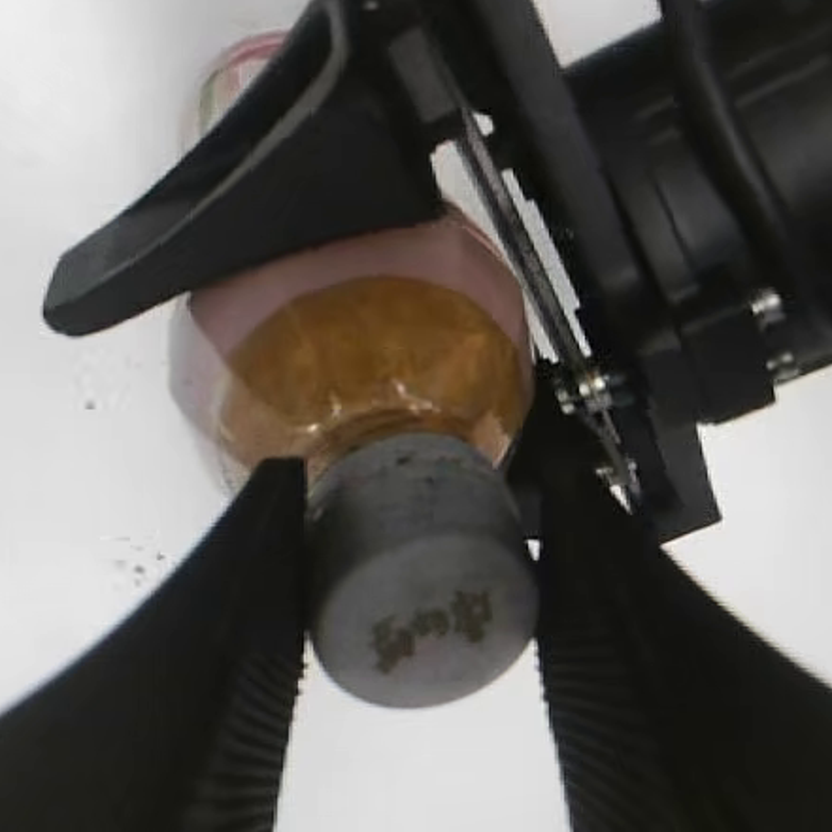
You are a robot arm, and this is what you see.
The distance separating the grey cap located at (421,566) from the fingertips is 17 mm.
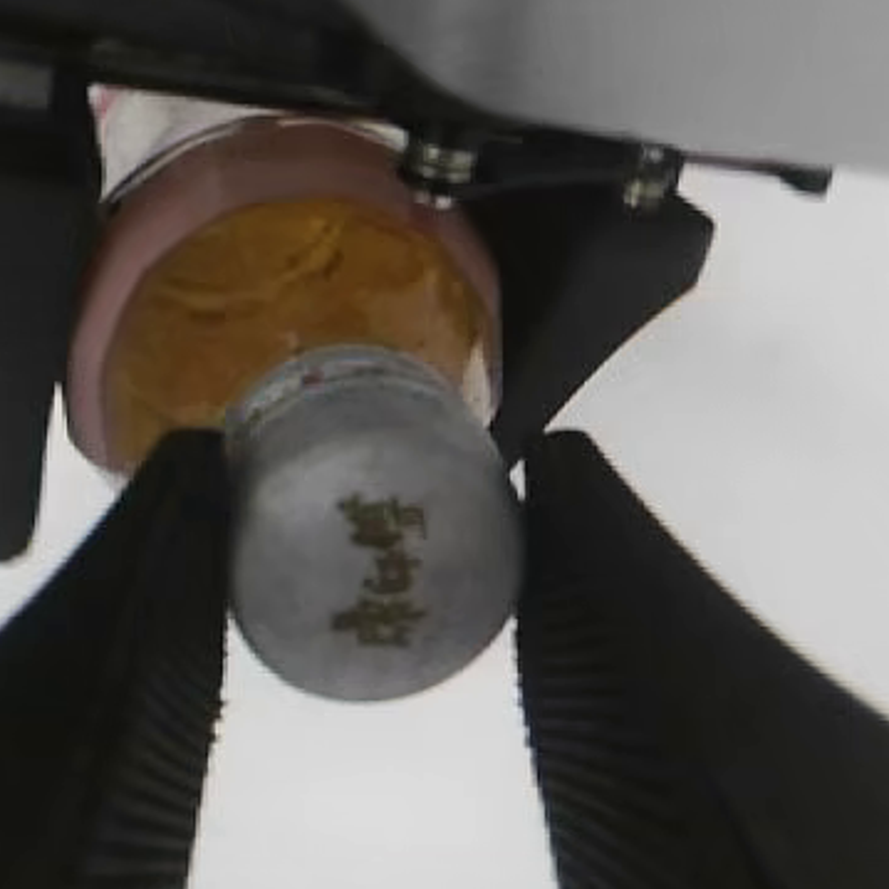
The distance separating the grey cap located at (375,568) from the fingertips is 16 mm.
